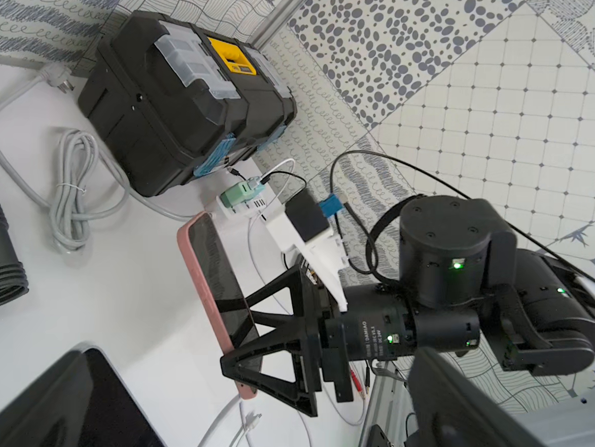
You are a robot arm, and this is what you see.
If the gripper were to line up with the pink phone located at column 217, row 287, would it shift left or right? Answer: left
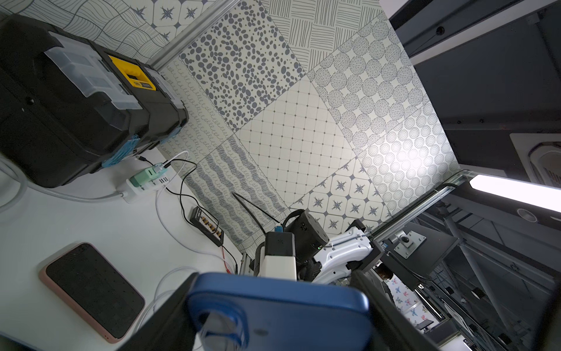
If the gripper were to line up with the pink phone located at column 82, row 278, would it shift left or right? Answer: left
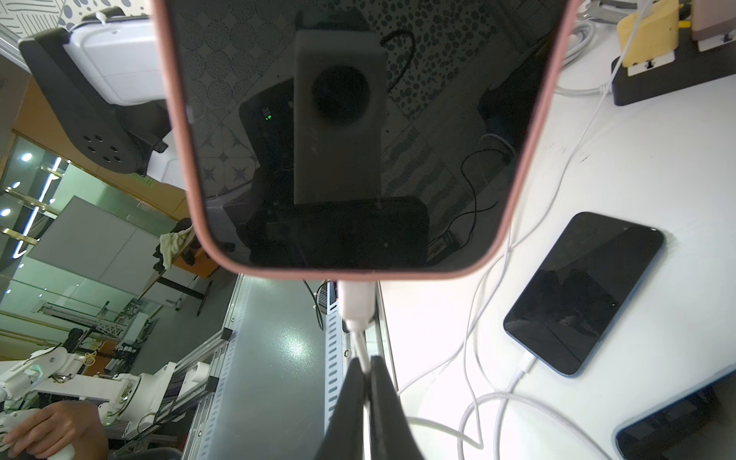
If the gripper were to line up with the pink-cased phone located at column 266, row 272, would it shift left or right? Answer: left
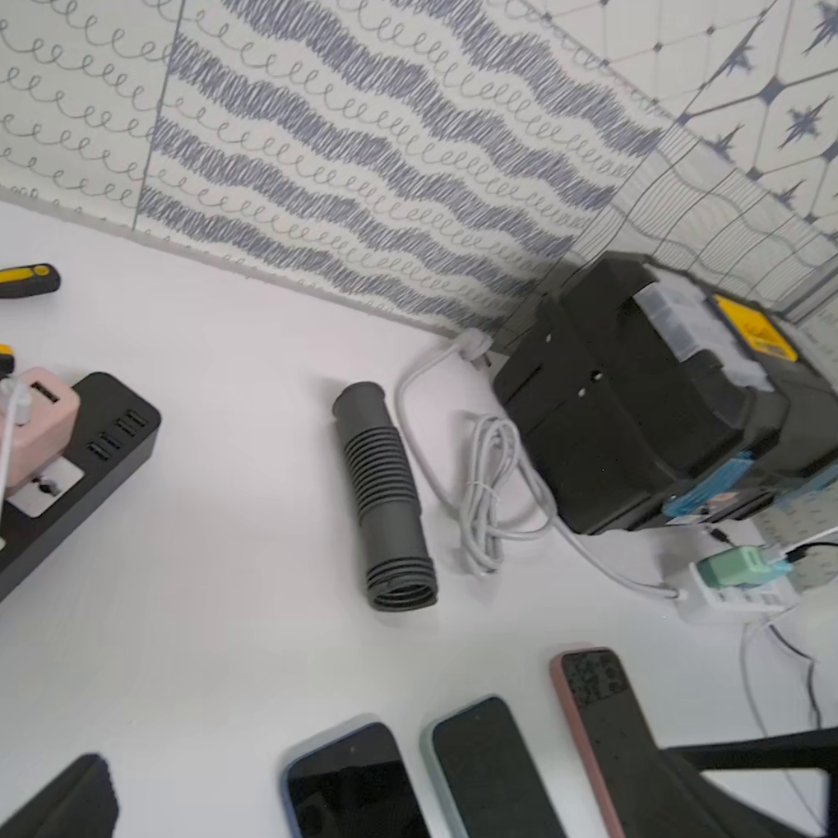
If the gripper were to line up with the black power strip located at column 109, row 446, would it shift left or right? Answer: left
